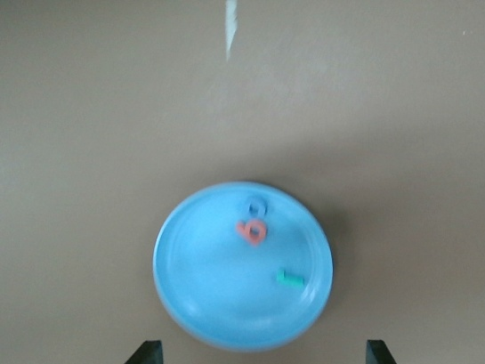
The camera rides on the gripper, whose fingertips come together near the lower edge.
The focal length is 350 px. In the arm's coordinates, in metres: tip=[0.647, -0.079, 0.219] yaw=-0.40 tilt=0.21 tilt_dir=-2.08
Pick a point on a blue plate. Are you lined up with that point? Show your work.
Blue plate: at (205, 276)
Where the gripper would land: (282, 215)
Error right in the image: about -0.092 m
Error up in the image: about -0.073 m
Image right, in the arm's axes = (cos(yaw), sin(yaw)) = (cos(-0.40), sin(-0.40)) = (0.921, -0.389)
Image up, in the arm's axes = (-sin(yaw), cos(yaw)) = (0.389, 0.921)
Move = error right * image right + error up * image up = -0.092 * (0.921, -0.389) + (-0.073) * (0.389, 0.921) = (-0.113, -0.031) m
Target = tip + move = (0.647, -0.079) + (-0.113, -0.031) = (0.534, -0.110) m
Distance to move = sqrt((-0.113)^2 + (-0.031)^2) = 0.117 m
Lined up (within 0.02 m)? 0.117 >= 0.02, so no
